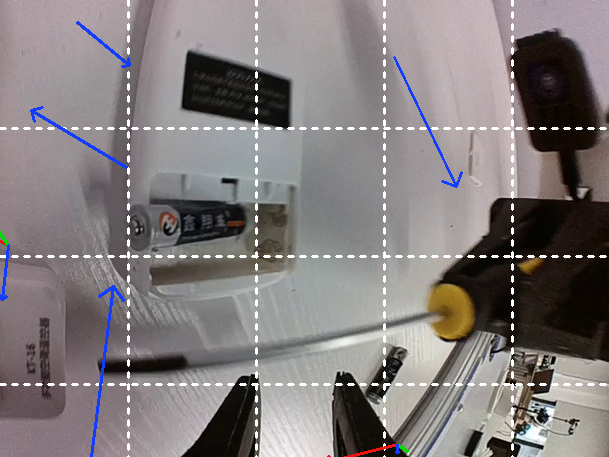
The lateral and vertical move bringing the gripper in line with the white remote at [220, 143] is 2.0 centimeters to the left and 7.1 centimeters up.
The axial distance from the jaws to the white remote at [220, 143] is 2.3 centimeters.
